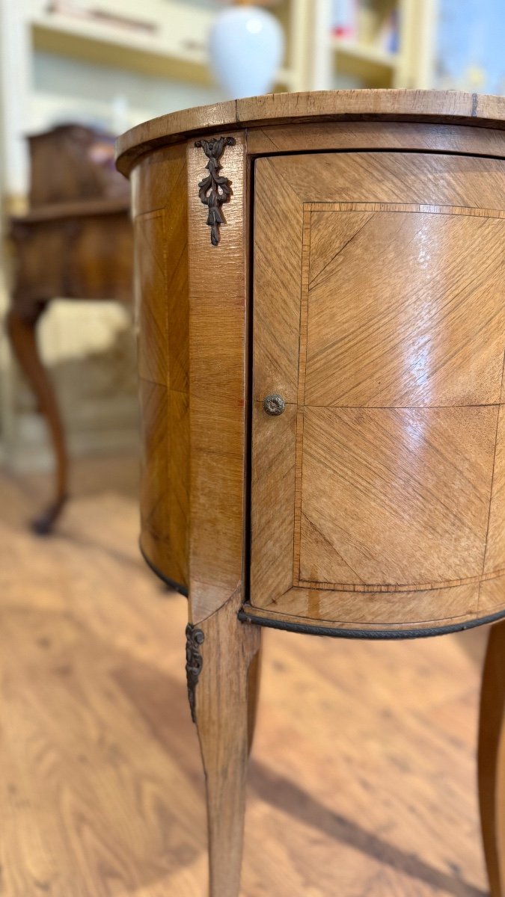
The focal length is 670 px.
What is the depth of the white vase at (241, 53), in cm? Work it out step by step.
Endpoints: (246, 7), (246, 98)
Actual span ≈ 18.9 cm
Span in the image = 98 − 7 = 91 px
Distance = focal length × actual span ÷ span in the image = 670 × 18.9 ÷ 91 = 139.2 cm
